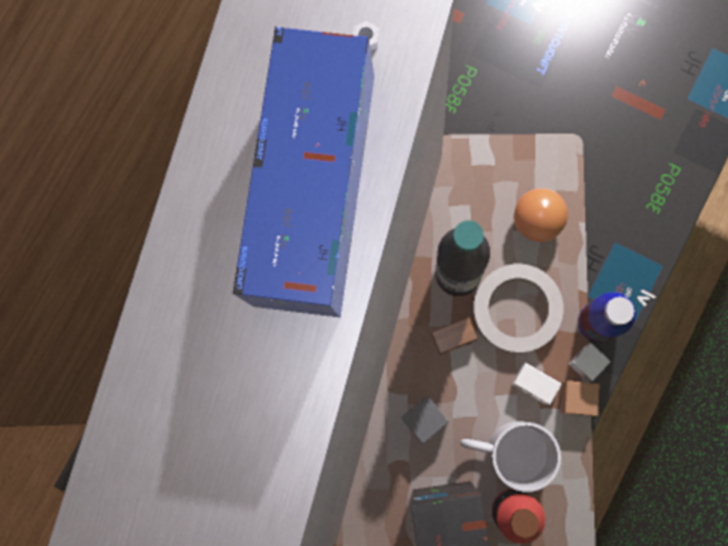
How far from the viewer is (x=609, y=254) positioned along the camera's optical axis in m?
1.030

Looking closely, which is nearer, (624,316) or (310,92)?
(310,92)

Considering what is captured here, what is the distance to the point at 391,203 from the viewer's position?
0.621 metres

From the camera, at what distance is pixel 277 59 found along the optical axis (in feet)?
1.877

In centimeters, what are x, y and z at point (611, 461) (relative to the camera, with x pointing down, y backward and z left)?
(43.5, -183.8, -57.4)

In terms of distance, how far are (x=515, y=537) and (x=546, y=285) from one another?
309 mm

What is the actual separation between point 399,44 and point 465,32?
48.7cm

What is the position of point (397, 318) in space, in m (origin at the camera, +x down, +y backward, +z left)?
(0.058, -1.033, -0.044)

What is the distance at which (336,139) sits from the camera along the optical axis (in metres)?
0.559

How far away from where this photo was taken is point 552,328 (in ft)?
3.262

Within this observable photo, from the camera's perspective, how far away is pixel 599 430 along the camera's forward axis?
1.852m

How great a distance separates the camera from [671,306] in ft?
6.198

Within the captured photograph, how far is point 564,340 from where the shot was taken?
101.4cm

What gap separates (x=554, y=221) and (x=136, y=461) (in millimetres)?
588

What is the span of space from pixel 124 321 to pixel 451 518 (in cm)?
39.3
